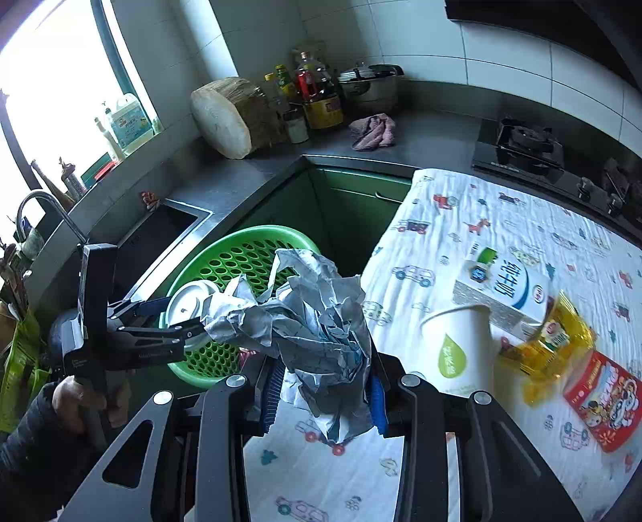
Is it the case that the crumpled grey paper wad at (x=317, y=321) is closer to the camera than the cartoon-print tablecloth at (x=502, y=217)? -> yes
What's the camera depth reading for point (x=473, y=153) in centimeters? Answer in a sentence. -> From where the picture was taken, point (x=473, y=153) is about 46.1 centimetres away.
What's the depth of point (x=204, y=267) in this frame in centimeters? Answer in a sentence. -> The distance from the camera to point (x=204, y=267) is 40.7 centimetres.
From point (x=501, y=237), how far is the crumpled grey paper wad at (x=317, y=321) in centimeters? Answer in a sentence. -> The vector from point (x=501, y=237) to the crumpled grey paper wad at (x=317, y=321) has a length of 32.7 centimetres.
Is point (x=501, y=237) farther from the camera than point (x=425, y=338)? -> yes
